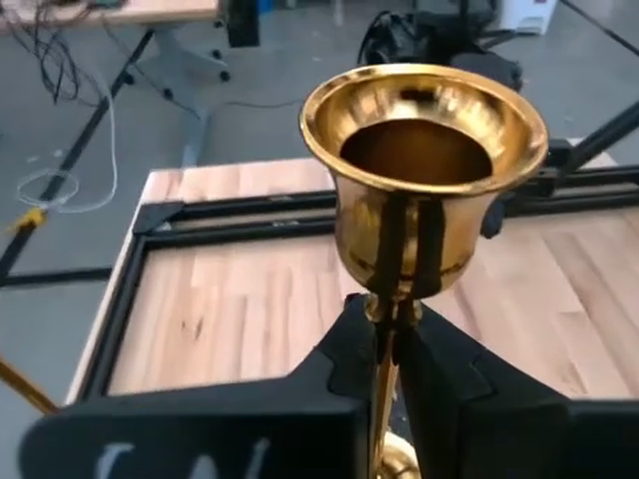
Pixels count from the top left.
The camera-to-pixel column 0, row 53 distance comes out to 337.4 cm.
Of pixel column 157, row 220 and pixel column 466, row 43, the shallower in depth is pixel column 466, row 43.
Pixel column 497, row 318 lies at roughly 47.7 cm from the camera.
